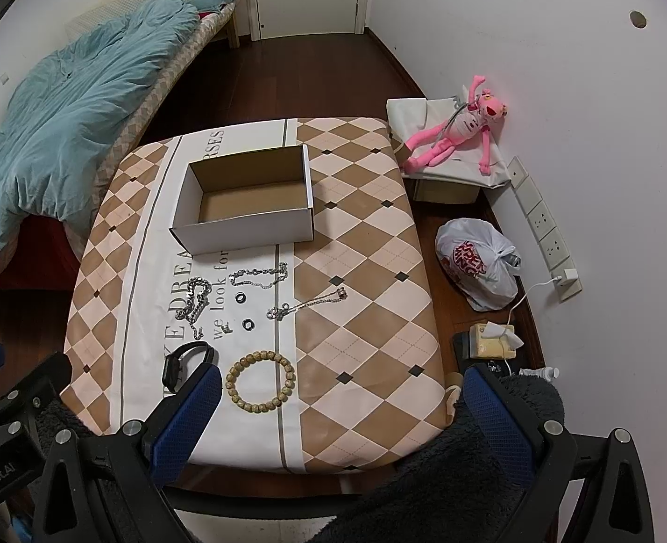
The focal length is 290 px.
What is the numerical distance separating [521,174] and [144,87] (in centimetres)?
113.7

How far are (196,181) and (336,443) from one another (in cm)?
40.7

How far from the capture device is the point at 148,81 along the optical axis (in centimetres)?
58.6

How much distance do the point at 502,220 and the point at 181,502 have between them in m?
1.070

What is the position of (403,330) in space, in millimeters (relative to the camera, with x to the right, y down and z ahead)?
(84, 70, 334)

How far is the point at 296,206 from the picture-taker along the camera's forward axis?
0.411m

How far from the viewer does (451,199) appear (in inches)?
34.51

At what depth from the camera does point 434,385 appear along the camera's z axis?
0.997 feet

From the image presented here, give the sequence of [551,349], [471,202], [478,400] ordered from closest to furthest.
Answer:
[478,400], [551,349], [471,202]

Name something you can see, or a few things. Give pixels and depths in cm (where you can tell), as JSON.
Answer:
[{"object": "plastic bag", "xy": [478, 264], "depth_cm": 67.5}, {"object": "heavy silver chain", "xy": [195, 303]}, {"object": "open white cardboard box", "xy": [247, 234], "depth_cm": 35.1}, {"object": "power strip", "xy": [543, 227], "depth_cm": 63.3}, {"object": "pink plush toy", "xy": [457, 129], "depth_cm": 78.8}, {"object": "black smart band", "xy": [184, 363]}]

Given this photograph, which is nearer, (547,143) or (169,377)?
(169,377)

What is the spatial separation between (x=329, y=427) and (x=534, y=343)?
0.728m

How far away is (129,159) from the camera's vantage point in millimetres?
477

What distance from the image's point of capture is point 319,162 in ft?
1.492

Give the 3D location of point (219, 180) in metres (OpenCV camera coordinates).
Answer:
(-0.176, -0.141, 0.405)

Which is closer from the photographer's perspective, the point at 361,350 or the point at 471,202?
the point at 361,350

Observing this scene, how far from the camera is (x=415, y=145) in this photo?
2.711 ft

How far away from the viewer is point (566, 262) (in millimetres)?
559
